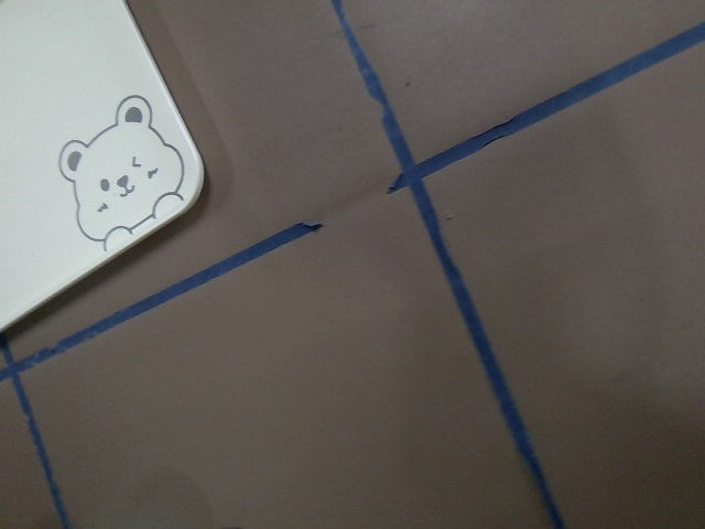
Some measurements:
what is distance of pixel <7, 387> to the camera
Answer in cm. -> Pixel <7, 387> sits about 46.1 centimeters away.
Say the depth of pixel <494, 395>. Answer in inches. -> Somewhere near 13.3 inches.
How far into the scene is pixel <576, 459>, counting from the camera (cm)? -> Its depth is about 32.4 centimeters.
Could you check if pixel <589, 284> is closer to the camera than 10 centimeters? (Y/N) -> N
